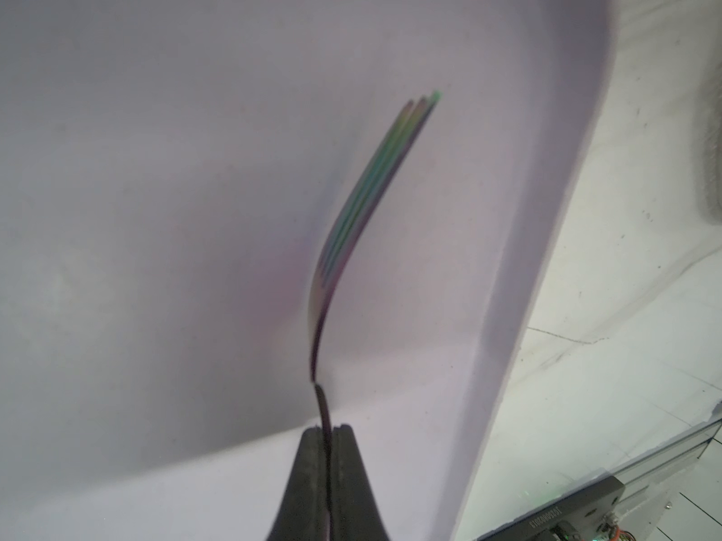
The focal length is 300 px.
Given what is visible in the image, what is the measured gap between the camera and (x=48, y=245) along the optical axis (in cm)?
5.5

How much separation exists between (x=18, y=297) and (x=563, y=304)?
0.194 metres

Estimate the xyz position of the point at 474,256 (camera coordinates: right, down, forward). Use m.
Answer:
(0.039, -0.004, 0.112)

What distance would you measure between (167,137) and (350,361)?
79 millimetres

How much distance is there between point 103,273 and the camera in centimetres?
6.1

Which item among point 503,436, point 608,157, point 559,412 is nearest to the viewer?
point 608,157

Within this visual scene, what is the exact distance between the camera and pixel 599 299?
16.9cm

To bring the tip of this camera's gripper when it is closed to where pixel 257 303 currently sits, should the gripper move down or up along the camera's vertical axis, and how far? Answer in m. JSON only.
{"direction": "up", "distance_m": 0.042}

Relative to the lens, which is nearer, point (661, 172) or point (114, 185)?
point (114, 185)

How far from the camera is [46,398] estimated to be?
6.4cm

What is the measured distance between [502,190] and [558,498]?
10.60 inches

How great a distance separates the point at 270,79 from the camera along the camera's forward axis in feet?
0.209

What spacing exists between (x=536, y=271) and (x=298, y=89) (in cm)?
11.7

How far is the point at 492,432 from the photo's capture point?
0.171m

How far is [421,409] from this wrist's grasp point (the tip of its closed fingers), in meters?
0.051

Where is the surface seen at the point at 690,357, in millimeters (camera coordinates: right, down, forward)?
(255, 64, 263)

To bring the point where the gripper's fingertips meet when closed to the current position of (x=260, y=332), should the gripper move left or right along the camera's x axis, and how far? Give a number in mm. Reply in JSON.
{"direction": "left", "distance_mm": 20}

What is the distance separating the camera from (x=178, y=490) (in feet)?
0.298

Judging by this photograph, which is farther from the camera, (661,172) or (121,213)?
(661,172)

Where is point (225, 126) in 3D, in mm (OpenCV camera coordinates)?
(-29, -29, 63)

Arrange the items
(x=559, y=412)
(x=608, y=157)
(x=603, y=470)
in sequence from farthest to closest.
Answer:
(x=603, y=470)
(x=559, y=412)
(x=608, y=157)

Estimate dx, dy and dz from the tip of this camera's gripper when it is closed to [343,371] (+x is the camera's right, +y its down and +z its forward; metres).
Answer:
(0.003, -0.019, 0.009)

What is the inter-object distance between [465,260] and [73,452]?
0.415 ft

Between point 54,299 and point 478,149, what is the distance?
114 millimetres

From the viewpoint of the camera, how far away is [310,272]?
0.276 feet

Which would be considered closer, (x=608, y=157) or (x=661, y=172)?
(x=608, y=157)

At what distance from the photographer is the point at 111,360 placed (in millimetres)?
68
